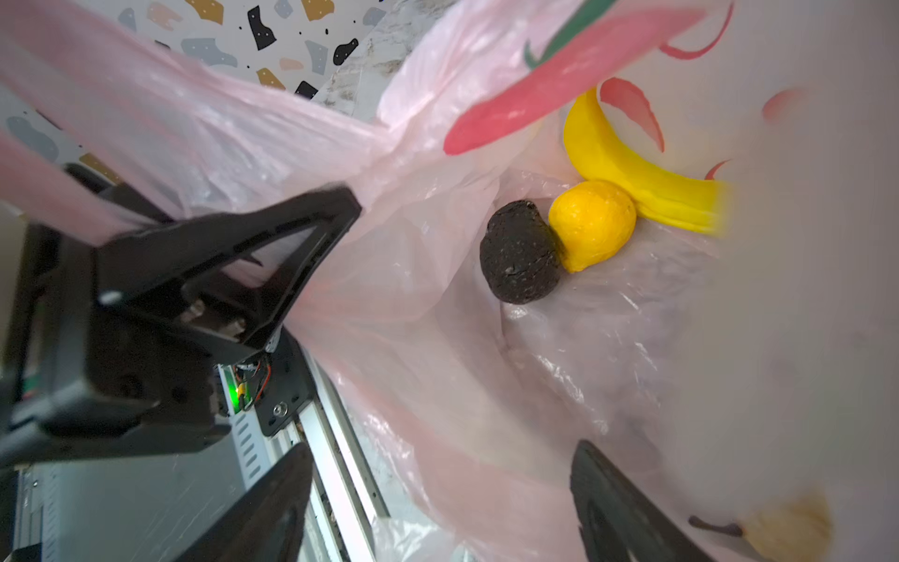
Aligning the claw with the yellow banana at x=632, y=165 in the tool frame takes 13.6 cm to the right and 5.5 cm up.
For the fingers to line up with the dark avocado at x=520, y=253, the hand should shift 5.5 cm to the right.
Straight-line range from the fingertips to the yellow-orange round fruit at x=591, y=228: 16.9 cm.
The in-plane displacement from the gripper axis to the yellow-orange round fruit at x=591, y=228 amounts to 10.0 cm to the right and 2.2 cm up.
